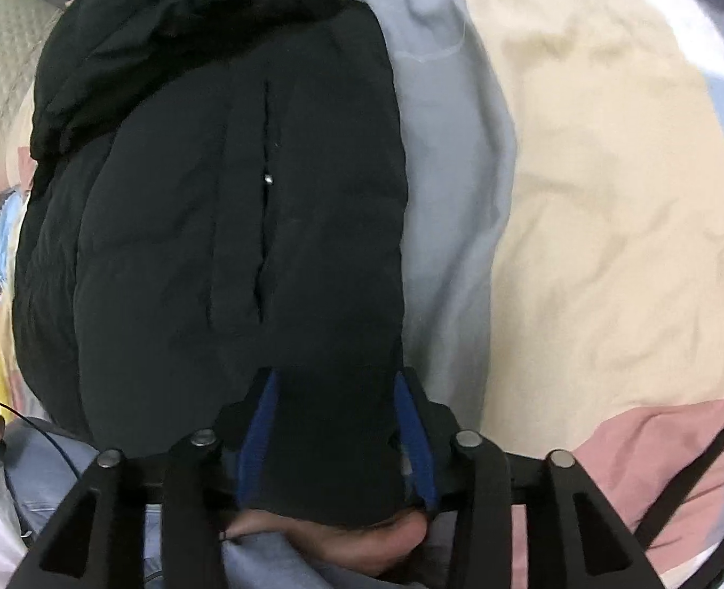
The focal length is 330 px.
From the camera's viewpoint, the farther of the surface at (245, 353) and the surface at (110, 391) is the surface at (110, 391).
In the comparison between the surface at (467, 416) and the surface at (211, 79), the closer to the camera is the surface at (467, 416).
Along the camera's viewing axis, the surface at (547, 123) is 13.2 centimeters out.
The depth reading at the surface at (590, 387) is 12.6 centimeters.
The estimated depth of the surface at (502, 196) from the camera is 13.6 centimeters.
